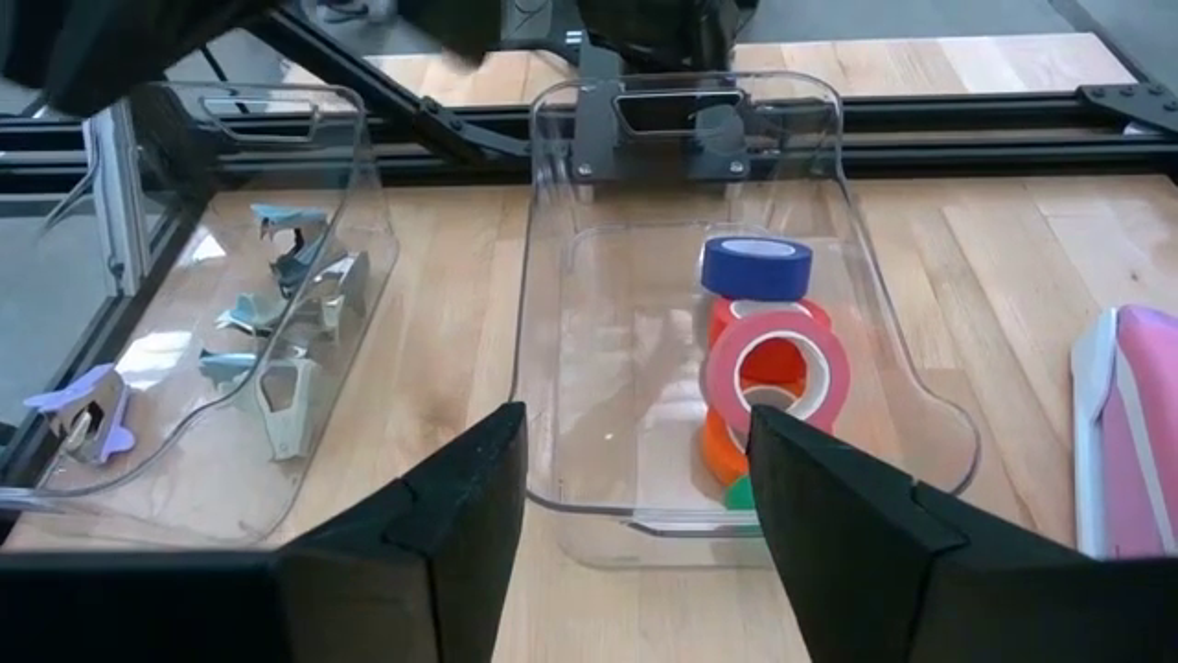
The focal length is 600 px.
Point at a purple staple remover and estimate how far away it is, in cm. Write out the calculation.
Position in the image: (83, 407)
Opposite edges: (71, 384), (106, 459)
Span in the image = √((106 - 71)² + (459 - 384)²) = 83 px
Physical span ≈ 4.6 cm
Depth = focal length · physical span / span in the image = 600 · 4.6 / 83 = 33.3 cm
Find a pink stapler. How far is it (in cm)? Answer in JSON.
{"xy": [1127, 348], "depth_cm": 28.9}
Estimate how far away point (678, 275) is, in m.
0.391
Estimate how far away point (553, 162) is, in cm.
43.5
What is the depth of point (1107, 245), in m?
0.386
